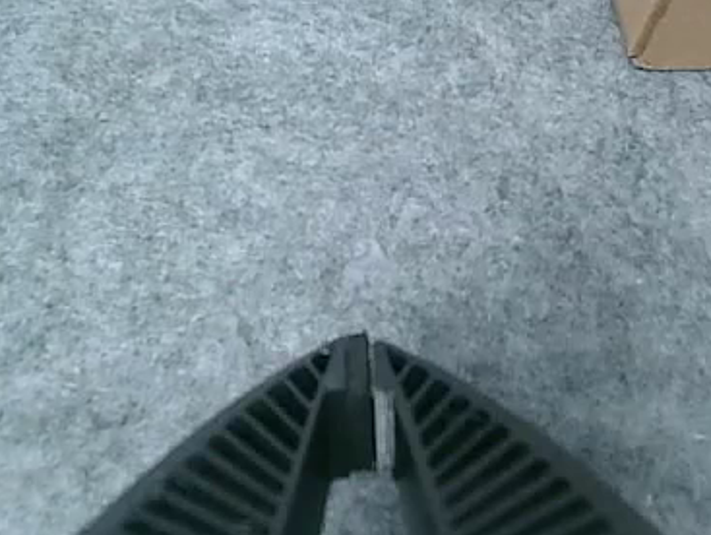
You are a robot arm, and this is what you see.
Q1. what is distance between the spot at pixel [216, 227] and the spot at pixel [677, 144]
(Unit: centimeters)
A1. 10.0 centimeters

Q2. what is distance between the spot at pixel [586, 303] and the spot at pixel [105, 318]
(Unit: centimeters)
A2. 9.1 centimeters

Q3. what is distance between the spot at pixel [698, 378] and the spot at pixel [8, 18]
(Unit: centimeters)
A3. 15.7 centimeters

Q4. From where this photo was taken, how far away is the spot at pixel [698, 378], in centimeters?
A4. 16.8 centimeters

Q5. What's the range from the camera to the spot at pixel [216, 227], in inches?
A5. 6.7 inches

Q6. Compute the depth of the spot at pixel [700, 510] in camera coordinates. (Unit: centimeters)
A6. 15.9 centimeters

